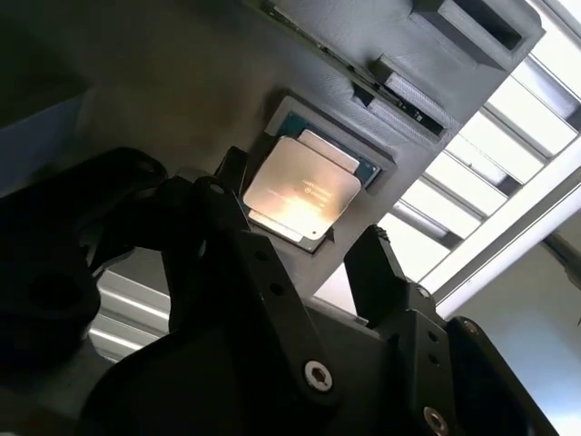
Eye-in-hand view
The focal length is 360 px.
Seen from the camera, of point (382, 222) and point (142, 196) the further one is point (382, 222).
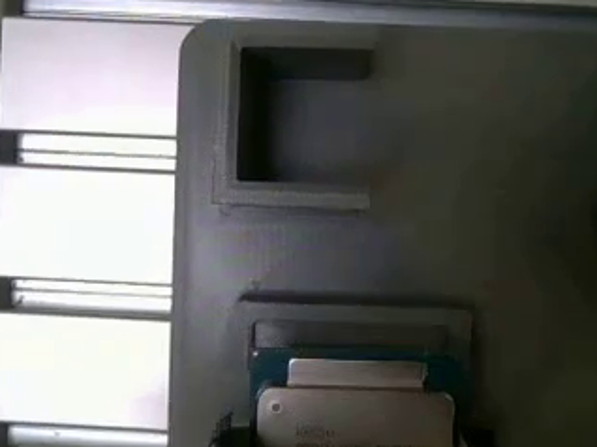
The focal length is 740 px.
Seen from the camera, of point (367, 374) and point (590, 107) the further one is point (590, 107).
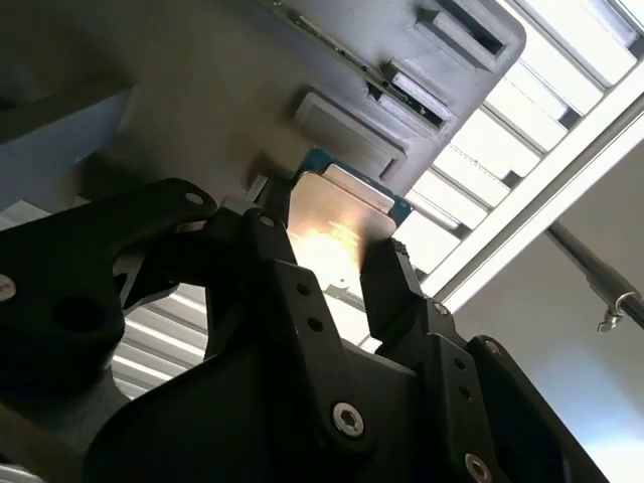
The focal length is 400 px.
Seen from the camera, of point (286, 77) and point (482, 416) the further one is point (286, 77).
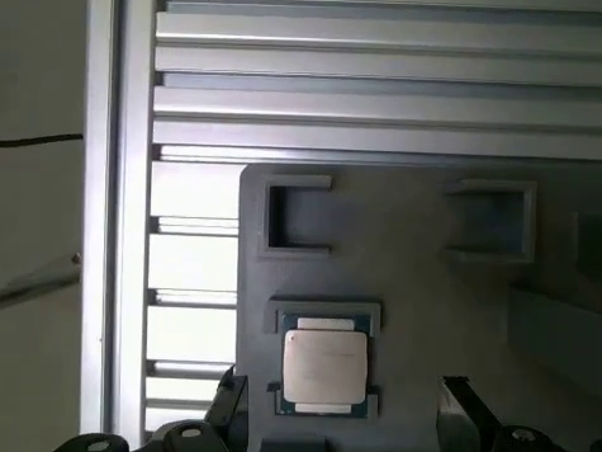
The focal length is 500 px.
Seen from the camera, of point (67, 356) and point (133, 79) the further one is point (67, 356).
